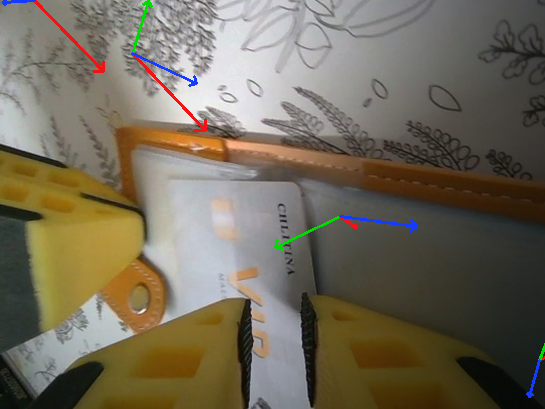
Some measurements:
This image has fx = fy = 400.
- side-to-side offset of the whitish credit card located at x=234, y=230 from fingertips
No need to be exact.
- 12 mm left, approximately.
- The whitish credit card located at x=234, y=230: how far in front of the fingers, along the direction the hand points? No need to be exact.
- Close to 23 mm.
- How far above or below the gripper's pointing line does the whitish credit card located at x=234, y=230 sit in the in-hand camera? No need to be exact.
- Target offset 8 mm up.
